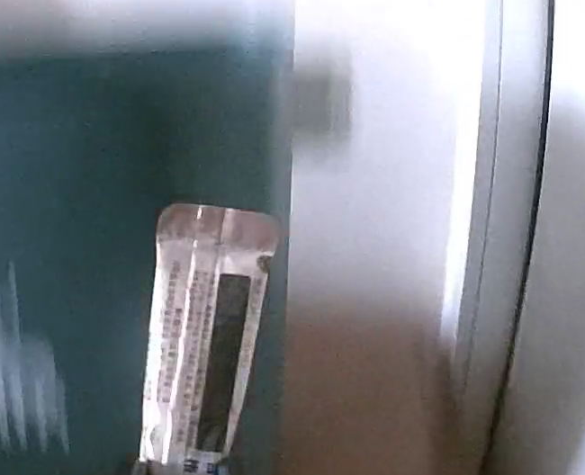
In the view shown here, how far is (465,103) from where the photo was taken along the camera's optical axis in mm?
594

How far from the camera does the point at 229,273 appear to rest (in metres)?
0.125

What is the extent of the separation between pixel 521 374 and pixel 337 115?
0.955ft

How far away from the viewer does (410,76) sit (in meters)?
0.588

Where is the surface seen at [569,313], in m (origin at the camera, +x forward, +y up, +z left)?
(0.503, -0.054, -0.223)

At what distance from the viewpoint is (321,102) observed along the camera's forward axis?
23.55 inches

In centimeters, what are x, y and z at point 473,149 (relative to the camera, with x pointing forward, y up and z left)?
(60.8, 8.3, -17.0)

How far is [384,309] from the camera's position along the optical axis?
2.006 ft

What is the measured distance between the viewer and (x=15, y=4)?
571mm

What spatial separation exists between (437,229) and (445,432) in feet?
0.800

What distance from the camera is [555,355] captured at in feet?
1.709

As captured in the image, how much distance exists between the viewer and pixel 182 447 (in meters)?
0.119

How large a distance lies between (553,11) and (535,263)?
220 mm

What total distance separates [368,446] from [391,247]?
0.849 feet

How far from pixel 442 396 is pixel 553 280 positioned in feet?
0.479

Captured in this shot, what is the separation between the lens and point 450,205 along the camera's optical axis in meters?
0.632

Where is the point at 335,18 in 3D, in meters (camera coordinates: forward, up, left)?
(0.570, 0.193, -0.042)
